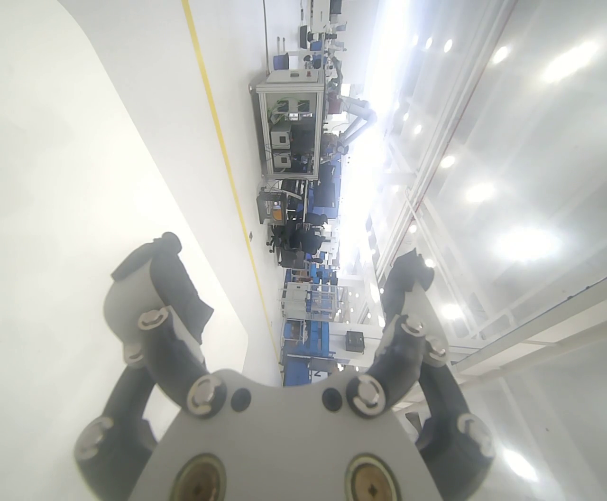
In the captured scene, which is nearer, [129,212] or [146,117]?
[129,212]

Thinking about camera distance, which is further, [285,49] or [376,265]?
[376,265]

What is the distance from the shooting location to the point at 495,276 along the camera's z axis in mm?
4353

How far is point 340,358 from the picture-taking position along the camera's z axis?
21.063ft

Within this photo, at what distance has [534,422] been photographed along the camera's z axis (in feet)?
11.768

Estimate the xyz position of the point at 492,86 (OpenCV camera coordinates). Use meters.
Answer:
(4.016, -3.248, 4.219)

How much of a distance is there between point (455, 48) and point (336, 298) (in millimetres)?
6821

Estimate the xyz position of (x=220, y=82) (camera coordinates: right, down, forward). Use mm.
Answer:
(-626, -1449, 1846)

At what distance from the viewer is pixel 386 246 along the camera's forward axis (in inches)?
279.23

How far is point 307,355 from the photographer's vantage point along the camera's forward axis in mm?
6328

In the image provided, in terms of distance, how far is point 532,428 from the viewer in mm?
3573

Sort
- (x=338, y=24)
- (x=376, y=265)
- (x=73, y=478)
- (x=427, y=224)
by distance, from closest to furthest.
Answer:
1. (x=73, y=478)
2. (x=338, y=24)
3. (x=427, y=224)
4. (x=376, y=265)

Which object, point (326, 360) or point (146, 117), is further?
point (326, 360)

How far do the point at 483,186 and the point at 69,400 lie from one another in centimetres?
626.5

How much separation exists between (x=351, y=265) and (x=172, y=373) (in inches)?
298.09

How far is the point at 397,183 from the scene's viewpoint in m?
6.266

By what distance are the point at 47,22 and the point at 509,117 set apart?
241.70 inches

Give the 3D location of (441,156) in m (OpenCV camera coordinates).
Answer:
(3.845, -2.373, 5.426)

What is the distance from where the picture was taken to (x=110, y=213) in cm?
27.1

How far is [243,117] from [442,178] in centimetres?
551.3

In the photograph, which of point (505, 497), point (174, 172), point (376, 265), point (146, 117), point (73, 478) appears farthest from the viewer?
point (376, 265)

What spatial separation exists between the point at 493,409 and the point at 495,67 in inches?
268.85

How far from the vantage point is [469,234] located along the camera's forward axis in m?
4.888
